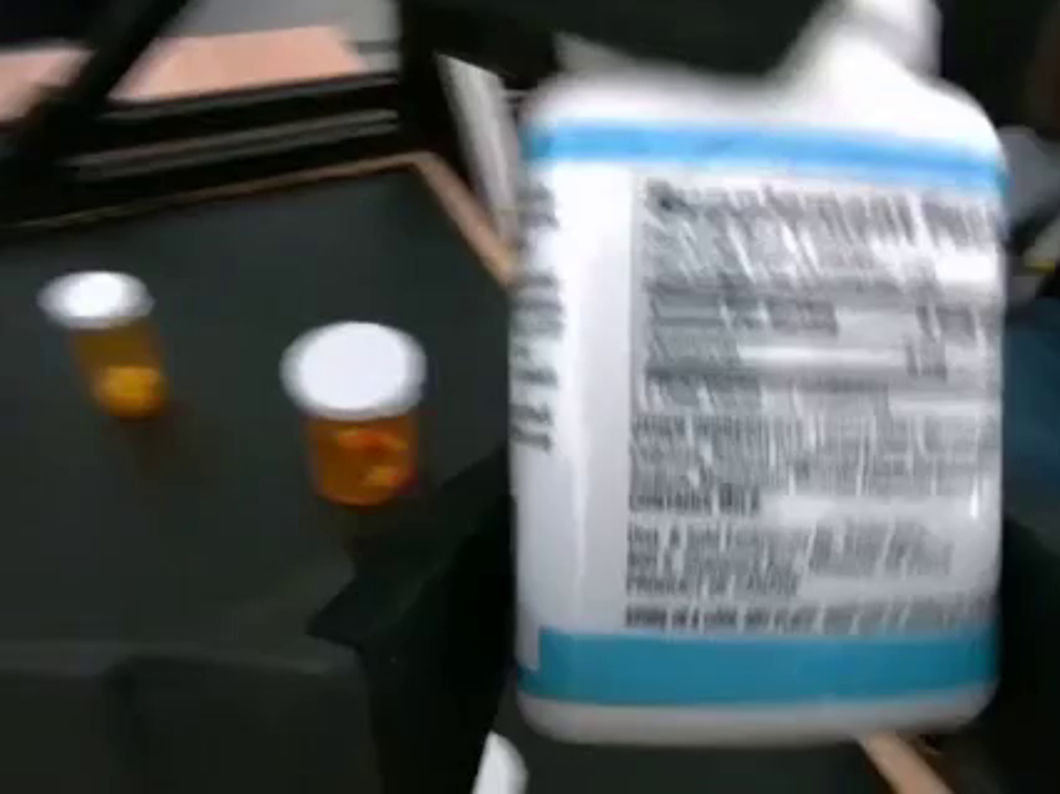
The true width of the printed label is 4.9 cm.
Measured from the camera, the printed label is 7.6 cm away.
